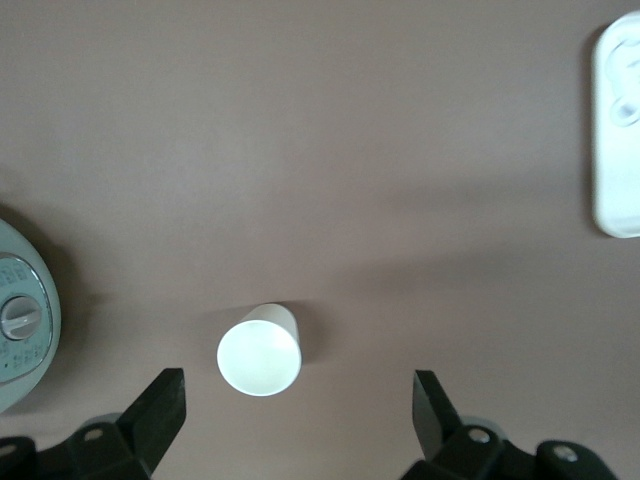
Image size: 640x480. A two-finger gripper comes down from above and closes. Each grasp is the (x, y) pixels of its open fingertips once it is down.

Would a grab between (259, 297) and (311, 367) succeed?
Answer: Yes

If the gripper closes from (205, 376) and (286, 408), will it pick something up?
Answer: No

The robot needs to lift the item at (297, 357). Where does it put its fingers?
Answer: [[222, 329], [306, 361]]

